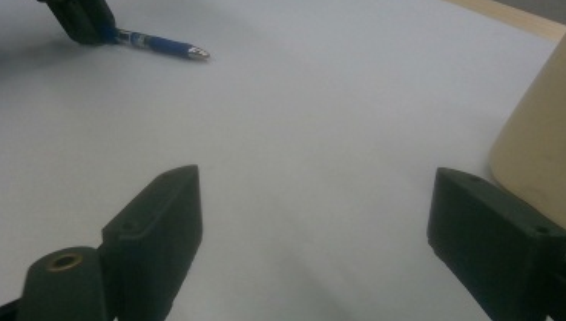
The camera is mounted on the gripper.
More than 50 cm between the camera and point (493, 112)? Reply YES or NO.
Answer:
NO.
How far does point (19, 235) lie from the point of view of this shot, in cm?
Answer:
17.2 cm.
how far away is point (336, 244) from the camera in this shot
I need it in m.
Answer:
0.170 m.
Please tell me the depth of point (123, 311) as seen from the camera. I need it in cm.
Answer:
6.8 cm.
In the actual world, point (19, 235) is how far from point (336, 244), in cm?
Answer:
16.4 cm.
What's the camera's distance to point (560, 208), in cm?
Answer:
16.2 cm.
